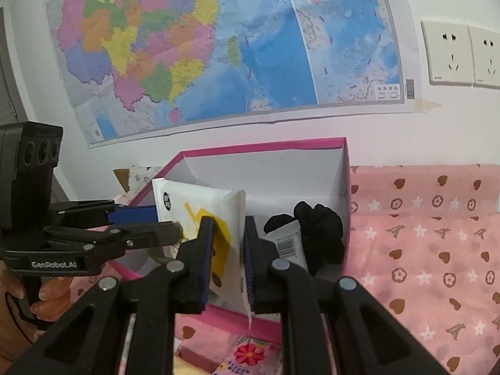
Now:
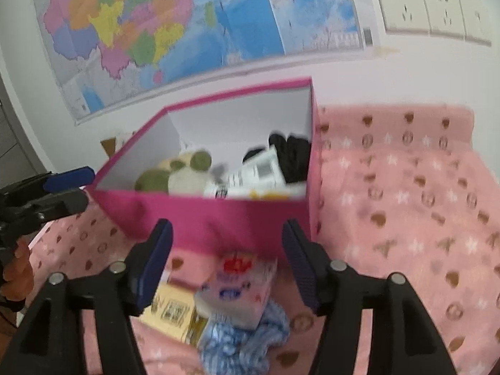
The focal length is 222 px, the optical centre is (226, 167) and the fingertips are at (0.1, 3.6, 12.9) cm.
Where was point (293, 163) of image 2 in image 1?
[318, 242]
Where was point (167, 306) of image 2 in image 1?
out of view
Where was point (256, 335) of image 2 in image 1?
out of view
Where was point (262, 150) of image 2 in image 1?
[285, 223]
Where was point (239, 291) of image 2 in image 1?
out of view
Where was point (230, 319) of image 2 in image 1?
out of view
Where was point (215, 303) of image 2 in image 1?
out of view
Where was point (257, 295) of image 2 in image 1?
out of view
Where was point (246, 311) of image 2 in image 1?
out of view
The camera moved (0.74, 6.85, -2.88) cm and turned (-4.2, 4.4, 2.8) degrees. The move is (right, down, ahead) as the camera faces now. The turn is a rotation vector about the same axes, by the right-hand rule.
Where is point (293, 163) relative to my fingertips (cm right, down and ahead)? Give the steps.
In image 1: (318, 242)
Lens distortion: too large to triangulate
Depth ~ 25.7 cm
Right of the camera ~ 8.0 cm
Down from the camera ~ -0.5 cm
From the fingertips = (right, down, depth) - fingertips = (8.0, -0.5, 25.7) - (0.1, 3.6, 12.9) = (7.9, -4.1, 12.8) cm
Would closing now pinch that exact spot? no
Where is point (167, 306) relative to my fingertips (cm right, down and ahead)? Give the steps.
In image 1: out of view, so can't triangulate
Depth ~ 17.8 cm
Right of the camera ~ -5.7 cm
Down from the camera ~ 13.4 cm
From the fingertips = (right, down, depth) - fingertips = (-5.7, 13.4, 17.8) - (0.1, 3.6, 12.9) = (-5.8, 9.8, 4.9) cm
Would closing now pinch that exact spot? no
